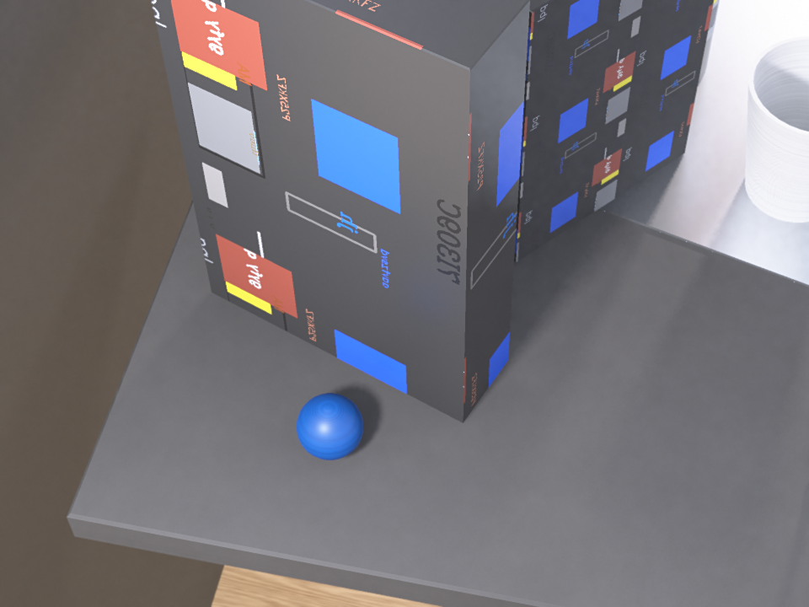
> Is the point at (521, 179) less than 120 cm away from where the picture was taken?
yes
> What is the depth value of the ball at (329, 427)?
87 cm
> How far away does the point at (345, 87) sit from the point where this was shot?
73 cm
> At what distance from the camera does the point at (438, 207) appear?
76 cm
